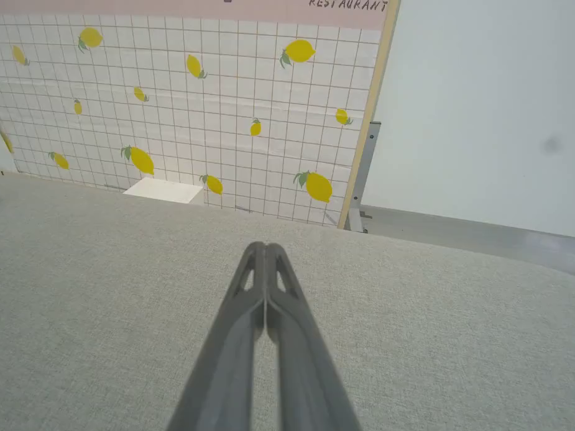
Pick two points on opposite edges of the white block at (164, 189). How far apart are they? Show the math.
Actual span ~ 23.5 cm
Edge pixels: (133, 185), (202, 196)
Apparent span = sqrt((202 - 133)**2 + (196 - 185)**2) = 70 px
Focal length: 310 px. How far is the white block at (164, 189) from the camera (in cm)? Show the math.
Depth = focal length * actual span / apparent span = 310 * 23.5 / 70 = 104.1 cm
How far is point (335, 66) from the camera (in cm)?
75.4
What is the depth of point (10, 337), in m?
0.255
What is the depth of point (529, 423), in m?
0.224
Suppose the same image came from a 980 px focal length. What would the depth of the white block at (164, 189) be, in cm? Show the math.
Depth = focal length * actual span / apparent span = 980 * 23.5 / 70 = 329.0 cm
